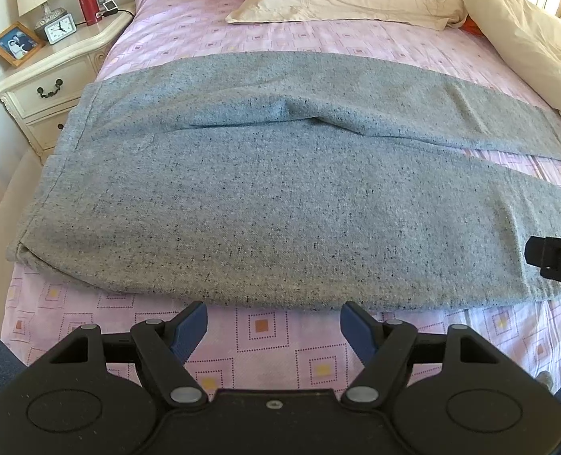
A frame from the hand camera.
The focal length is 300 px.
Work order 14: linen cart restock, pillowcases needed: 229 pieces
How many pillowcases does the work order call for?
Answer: The work order calls for 229 pieces.
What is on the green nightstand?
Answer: The nightstand is white, not green, and it holds a framed photo and a small clock, among other things.
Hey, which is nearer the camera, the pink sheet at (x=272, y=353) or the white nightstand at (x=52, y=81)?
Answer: The pink sheet is nearer the lens.
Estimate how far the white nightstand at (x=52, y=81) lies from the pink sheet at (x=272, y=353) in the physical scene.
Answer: roughly 99 cm
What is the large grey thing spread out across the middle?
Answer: It is a grey blanket or similar piece of fabric.
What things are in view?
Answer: Bed, patterned sheet, grey fabric, pillows, nightstand, framed photo, clock, black gripper
